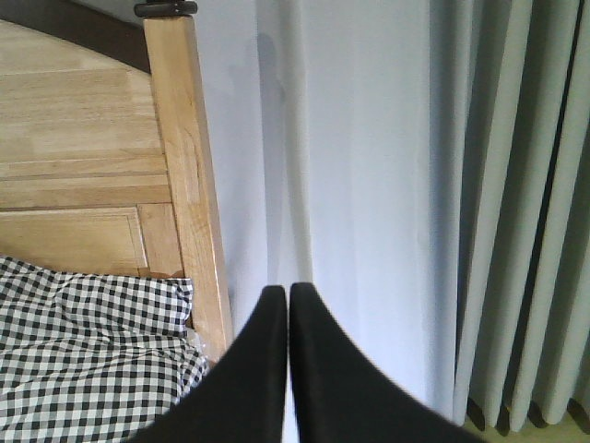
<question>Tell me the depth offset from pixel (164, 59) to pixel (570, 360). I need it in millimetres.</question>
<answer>389</answer>
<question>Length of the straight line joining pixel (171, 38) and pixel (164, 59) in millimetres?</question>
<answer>32</answer>
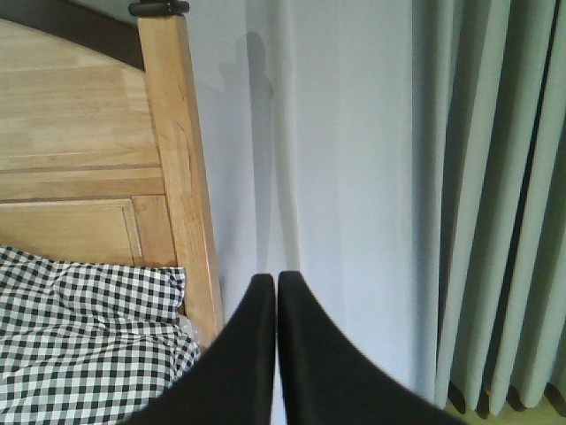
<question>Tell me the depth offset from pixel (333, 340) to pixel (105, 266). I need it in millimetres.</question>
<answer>718</answer>
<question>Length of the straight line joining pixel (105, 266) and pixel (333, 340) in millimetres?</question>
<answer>792</answer>
